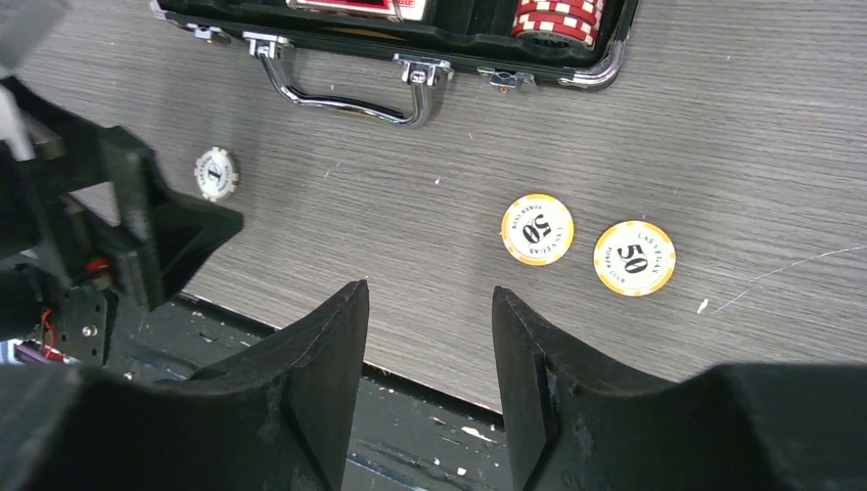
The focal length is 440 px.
Would the gripper have to move left or right to meet the yellow chip seen at 537,227?
Right
right of the claw: the white chip seen at 215,166? Return a boolean.
False
Is the case handle seen at 422,72 positioned less than 63 mm from the arm's fingertips? Return a boolean.
False
if the hand moves 400 mm straight ahead, does it still fall short of the white chip seen at 215,166
Return a boolean.
False
How far past the fingertips, in the pointing direction, is the yellow chip seen at 537,227? No need to be exact.
84 mm
